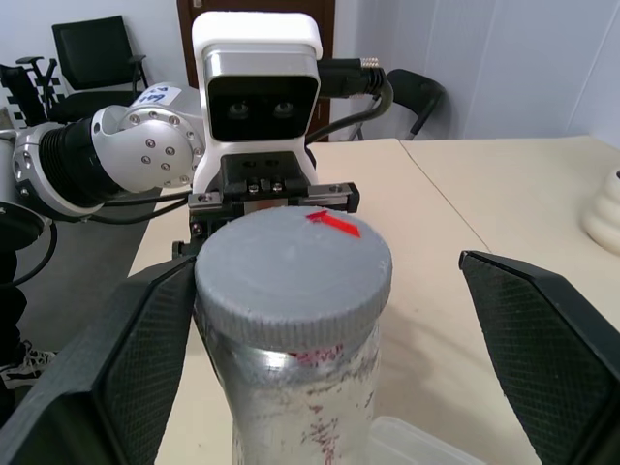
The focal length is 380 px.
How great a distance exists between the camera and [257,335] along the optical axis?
77 mm

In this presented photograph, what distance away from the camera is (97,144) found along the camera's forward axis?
0.237m

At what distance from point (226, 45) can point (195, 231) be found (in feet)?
0.261

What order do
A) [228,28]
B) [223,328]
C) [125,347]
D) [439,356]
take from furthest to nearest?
[439,356] → [228,28] → [223,328] → [125,347]

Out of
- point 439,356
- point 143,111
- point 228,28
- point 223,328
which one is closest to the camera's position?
point 223,328

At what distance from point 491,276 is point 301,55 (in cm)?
10.1

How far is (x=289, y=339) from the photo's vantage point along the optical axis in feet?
0.249

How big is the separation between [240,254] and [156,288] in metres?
0.026

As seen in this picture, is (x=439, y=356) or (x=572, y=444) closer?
(x=572, y=444)

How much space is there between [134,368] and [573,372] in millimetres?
73

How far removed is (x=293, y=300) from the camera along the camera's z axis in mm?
79

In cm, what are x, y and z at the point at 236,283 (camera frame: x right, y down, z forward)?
(-1.5, 1.2, 8.5)

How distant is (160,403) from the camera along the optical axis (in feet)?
0.236

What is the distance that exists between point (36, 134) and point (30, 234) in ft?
0.228

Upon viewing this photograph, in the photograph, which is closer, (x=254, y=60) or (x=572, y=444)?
(x=572, y=444)

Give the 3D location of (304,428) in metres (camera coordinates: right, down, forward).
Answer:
(0.000, 0.048, 0.090)

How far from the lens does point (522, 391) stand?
0.076 meters

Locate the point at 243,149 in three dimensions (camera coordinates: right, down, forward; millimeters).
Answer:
(-28, -36, 178)

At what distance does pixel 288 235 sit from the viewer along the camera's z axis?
0.329ft

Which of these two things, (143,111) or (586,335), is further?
(143,111)

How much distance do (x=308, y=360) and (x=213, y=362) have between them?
0.095ft

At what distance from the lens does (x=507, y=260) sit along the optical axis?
0.088 m

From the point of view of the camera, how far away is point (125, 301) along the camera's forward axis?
2.72 inches
